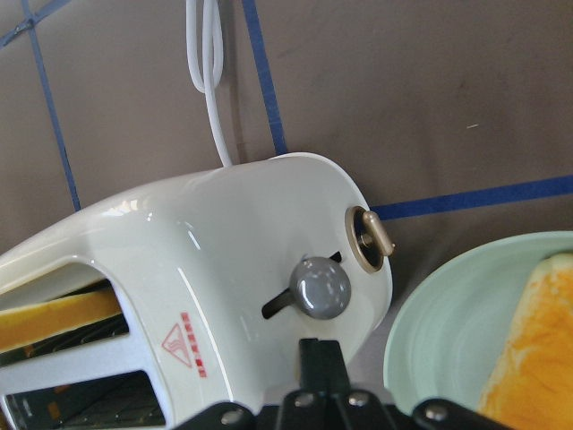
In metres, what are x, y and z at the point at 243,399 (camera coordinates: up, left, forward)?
(-0.064, 0.016, 0.144)

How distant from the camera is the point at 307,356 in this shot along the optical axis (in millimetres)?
143

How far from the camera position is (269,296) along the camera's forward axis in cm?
15.7

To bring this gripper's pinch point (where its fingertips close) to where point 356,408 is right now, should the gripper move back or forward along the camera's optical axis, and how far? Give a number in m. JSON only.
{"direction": "back", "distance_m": 0.051}

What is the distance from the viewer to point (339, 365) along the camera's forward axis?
5.35 inches

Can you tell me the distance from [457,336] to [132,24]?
0.342 metres

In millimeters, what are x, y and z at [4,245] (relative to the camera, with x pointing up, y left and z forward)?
(-36, 345, 503)

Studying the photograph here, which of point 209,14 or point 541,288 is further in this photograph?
point 209,14

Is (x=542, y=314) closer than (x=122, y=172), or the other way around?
(x=542, y=314)

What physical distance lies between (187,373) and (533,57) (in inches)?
9.00

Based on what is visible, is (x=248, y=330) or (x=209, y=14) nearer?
(x=248, y=330)

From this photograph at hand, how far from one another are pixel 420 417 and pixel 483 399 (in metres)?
0.165

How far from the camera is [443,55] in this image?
0.240 metres

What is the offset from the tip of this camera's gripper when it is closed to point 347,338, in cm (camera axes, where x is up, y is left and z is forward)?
(0.0, -1.6, 3.6)

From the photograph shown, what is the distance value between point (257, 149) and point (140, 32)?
14.4cm

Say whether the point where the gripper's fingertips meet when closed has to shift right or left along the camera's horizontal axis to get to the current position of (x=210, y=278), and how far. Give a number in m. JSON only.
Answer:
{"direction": "left", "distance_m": 0.038}

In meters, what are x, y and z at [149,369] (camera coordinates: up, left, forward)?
(-0.063, 0.057, 0.171)

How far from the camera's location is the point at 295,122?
0.291 metres

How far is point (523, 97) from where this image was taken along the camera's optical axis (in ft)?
0.739

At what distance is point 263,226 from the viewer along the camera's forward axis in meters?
0.174

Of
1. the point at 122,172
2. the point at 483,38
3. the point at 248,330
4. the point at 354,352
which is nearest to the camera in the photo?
the point at 248,330

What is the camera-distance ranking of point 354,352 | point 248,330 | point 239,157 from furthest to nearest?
point 239,157, point 354,352, point 248,330

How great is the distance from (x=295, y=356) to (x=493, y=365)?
0.164 m

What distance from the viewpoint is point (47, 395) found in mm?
252

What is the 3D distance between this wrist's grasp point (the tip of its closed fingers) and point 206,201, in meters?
0.077

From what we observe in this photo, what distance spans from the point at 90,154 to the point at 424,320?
33.0cm

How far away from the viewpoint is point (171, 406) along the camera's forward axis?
16.5 centimetres
